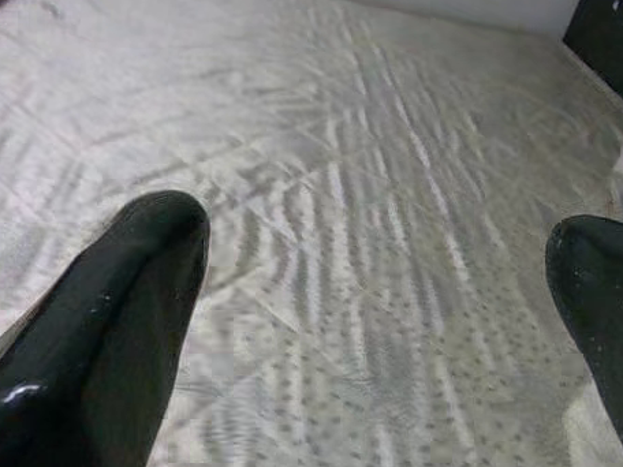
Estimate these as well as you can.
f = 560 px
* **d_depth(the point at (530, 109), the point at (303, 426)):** 58 cm.
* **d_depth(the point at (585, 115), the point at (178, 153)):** 37 cm.
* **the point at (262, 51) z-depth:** 100 cm.
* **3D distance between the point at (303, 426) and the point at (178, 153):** 40 cm.
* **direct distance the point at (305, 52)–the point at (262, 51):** 8 cm.
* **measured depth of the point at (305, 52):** 104 cm.
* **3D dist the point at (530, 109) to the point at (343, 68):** 38 cm.
